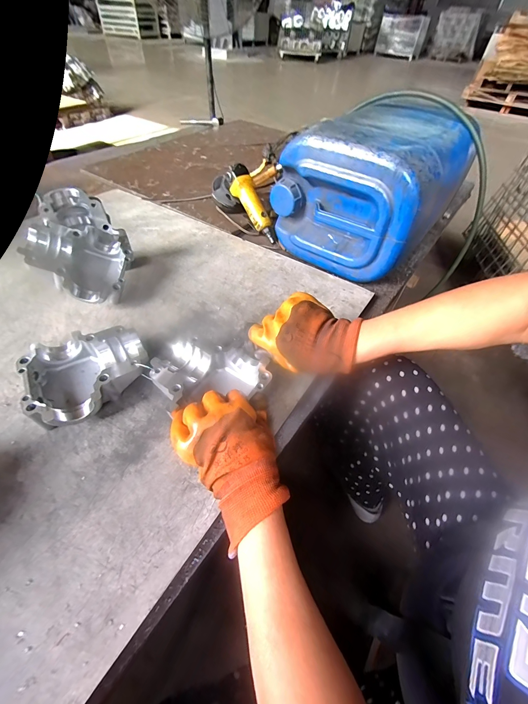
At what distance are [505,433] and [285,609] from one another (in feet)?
3.364

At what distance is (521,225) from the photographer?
105.9 centimetres

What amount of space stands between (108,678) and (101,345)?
0.344 m

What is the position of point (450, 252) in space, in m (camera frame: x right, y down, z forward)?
(1.052, -0.561, 1.601)

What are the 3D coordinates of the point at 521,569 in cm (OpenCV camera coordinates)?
(15.8, 13.4, 17.5)

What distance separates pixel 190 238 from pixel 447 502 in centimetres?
70.1

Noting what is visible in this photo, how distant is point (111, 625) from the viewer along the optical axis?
0.815ft

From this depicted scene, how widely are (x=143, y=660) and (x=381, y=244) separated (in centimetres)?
87.3

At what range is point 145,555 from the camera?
0.282 m

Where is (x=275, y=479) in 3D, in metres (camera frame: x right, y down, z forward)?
(0.012, 0.127, 0.282)

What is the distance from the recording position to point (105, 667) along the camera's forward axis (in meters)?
0.233

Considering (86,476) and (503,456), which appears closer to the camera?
(86,476)

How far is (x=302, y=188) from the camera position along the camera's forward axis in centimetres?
56.9

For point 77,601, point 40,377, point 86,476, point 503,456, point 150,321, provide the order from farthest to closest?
point 503,456 → point 150,321 → point 40,377 → point 86,476 → point 77,601

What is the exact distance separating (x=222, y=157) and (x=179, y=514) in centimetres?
115.2

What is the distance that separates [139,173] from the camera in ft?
2.923

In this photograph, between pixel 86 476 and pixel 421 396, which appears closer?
pixel 86 476

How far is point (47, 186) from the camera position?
88.1cm

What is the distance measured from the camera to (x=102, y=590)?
0.263m

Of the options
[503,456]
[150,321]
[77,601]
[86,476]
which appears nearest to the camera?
[77,601]

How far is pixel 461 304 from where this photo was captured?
0.307 metres

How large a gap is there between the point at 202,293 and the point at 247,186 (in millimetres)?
324

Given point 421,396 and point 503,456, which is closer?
point 421,396
